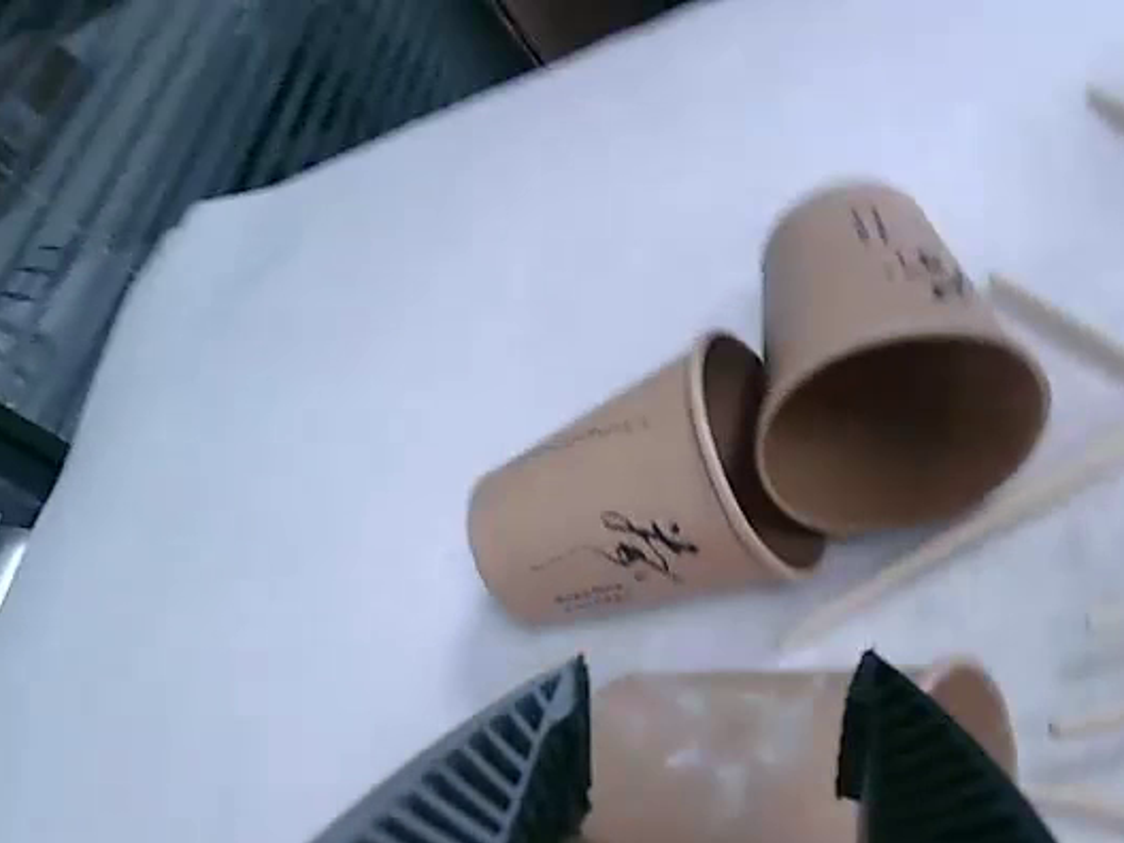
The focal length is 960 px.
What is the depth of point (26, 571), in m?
0.481
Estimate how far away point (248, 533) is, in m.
0.413
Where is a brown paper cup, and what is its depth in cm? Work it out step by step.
Pixel: (905, 405)
Edges: (767, 249), (963, 508)
Apparent span = sqrt((963 - 767)^2 + (508 - 249)^2) = 325 px
True span: about 8.9 cm
Distance = focal length * true span / apparent span = 960 * 8.9 / 325 = 26.3 cm
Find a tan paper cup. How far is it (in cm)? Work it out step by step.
Pixel: (639, 505)
Edges: (598, 406), (666, 601)
Apparent span = sqrt((666 - 598)^2 + (601 - 406)^2) = 207 px
True span: about 5.6 cm
Distance = focal length * true span / apparent span = 960 * 5.6 / 207 = 26.0 cm
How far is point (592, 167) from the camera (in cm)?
43.4
